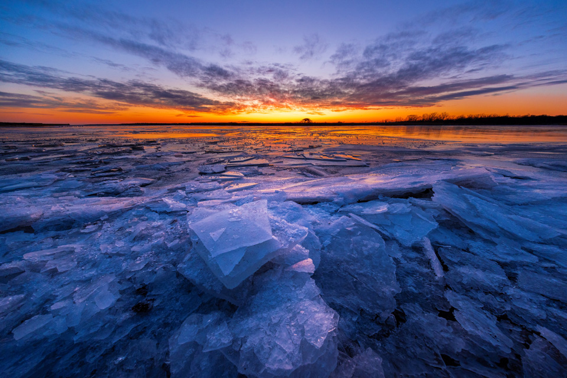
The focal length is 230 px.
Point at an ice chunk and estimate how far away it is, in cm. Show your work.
Location: (242, 240)
Opposite edges: (192, 248), (307, 229)
Span in the image = sqrt((307 - 192)^2 + (248 - 229)^2) = 117 px
Actual span: about 38.0 cm
Depth = focal length * actual span / span in the image = 230 * 38.0 / 117 = 74.7 cm
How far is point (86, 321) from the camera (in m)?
0.69
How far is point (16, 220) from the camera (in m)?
0.87
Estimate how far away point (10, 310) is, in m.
0.69
